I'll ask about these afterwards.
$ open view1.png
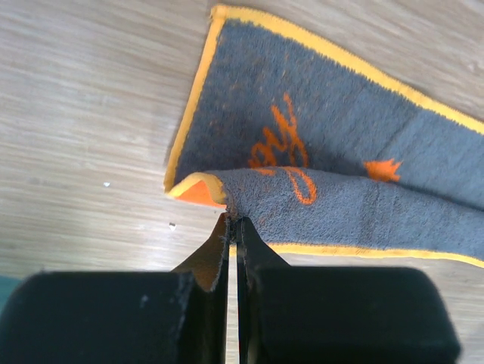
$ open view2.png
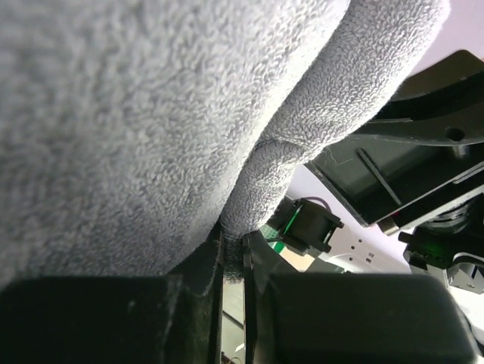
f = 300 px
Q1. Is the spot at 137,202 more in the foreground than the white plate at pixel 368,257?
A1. yes

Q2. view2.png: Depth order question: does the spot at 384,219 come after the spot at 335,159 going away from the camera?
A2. yes

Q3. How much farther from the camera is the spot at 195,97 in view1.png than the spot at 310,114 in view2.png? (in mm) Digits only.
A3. 87

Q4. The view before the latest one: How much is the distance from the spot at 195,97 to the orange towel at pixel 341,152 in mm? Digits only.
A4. 118

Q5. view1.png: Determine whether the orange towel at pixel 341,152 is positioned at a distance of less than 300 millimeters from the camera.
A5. yes

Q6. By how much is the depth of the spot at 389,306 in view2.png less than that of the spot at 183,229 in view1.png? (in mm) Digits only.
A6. 218

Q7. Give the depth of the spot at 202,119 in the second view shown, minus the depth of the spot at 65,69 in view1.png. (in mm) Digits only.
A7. -99

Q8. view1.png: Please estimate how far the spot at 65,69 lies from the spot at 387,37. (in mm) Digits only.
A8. 195

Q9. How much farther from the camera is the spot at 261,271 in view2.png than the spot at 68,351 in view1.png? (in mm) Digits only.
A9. 48

